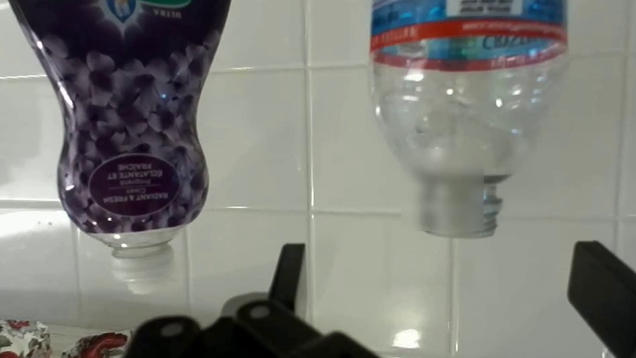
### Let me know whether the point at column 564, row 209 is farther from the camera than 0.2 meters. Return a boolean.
True

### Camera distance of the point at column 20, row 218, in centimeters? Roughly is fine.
Its depth is about 47 centimeters.

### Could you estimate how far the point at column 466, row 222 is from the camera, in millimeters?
152 millimeters from the camera.

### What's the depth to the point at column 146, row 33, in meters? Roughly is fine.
Somewhere near 0.22 meters.

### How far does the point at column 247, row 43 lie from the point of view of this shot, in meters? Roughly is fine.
It's 0.39 meters away.

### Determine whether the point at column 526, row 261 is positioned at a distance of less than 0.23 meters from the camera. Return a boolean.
False

